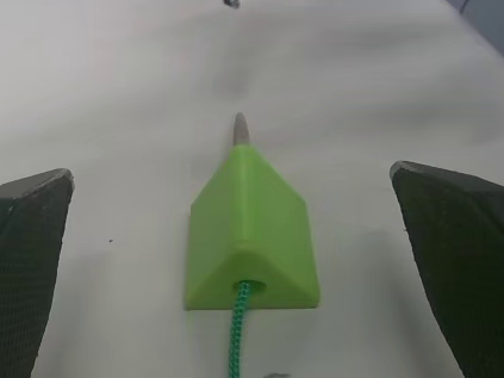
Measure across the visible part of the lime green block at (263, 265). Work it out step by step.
Actual size ≈ 3.1 cm
Opposite edges: (185, 276), (315, 259)
Size in the image = sqrt((315 - 185)^2 + (276 - 259)^2) = 131 px
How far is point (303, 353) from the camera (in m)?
0.103
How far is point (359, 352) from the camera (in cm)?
10.0
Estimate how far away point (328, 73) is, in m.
0.164
